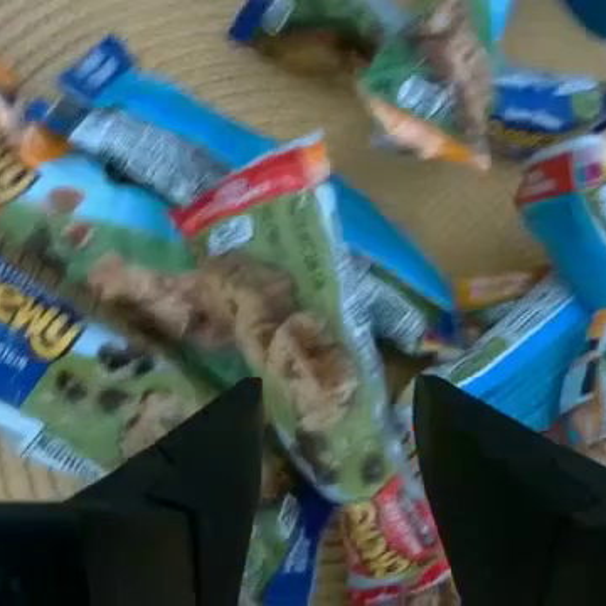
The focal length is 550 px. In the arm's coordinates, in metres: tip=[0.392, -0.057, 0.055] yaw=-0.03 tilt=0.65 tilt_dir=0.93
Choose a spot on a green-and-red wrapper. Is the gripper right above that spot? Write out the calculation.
Green-and-red wrapper: at (298, 320)
Spot straight below the gripper: (292, 403)
Error right in the picture ~ 0.000 m
Error up in the picture ~ 0.020 m
Picture right, in the arm's axes = (cos(yaw), sin(yaw)) = (cos(-0.03), sin(-0.03)) = (1.000, -0.030)
Picture up, in the arm's axes = (-sin(yaw), cos(yaw)) = (0.030, 1.000)
Move = error right * picture right + error up * picture up = 0.000 * (1.000, -0.030) + 0.020 * (0.030, 1.000) = (0.001, 0.020) m
Target = tip + move = (0.392, -0.057) + (0.001, 0.020) = (0.393, -0.037) m
Length of the move = sqrt(0.001**2 + 0.020**2) = 0.02002 m
Lined up (within 0.02 m)? 0.02002 >= 0.02, so no
